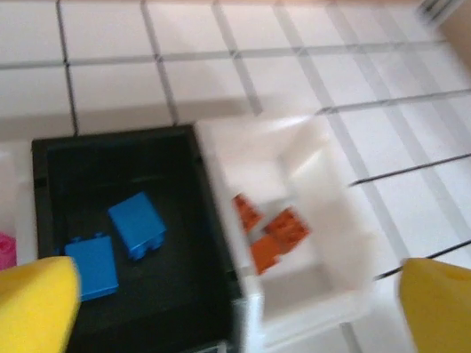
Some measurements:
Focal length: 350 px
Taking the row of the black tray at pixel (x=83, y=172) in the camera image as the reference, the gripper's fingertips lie below it.
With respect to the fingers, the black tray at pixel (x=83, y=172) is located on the left.
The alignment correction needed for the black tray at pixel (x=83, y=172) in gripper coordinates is 122 mm left and 72 mm down.
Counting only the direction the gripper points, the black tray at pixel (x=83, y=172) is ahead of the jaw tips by 175 mm.
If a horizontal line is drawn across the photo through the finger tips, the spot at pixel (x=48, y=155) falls above it.
